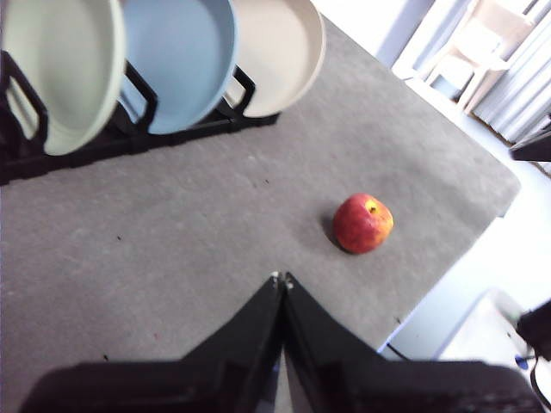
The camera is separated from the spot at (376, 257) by 52.7 centimetres.
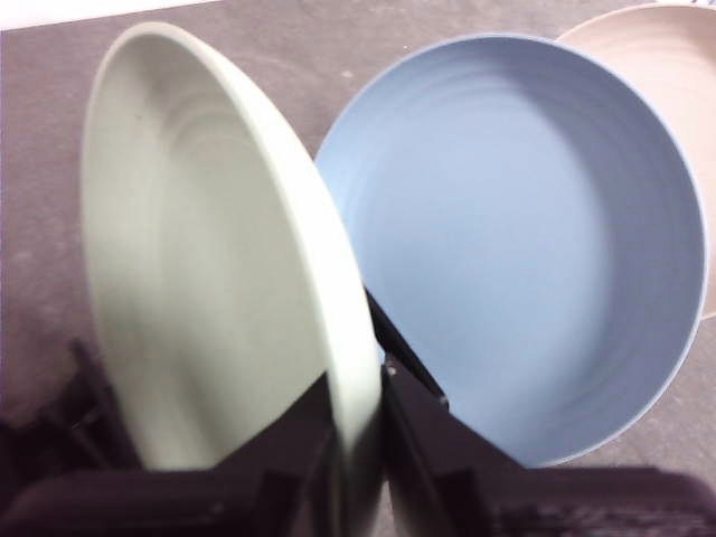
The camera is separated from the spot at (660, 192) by 20.5 centimetres.
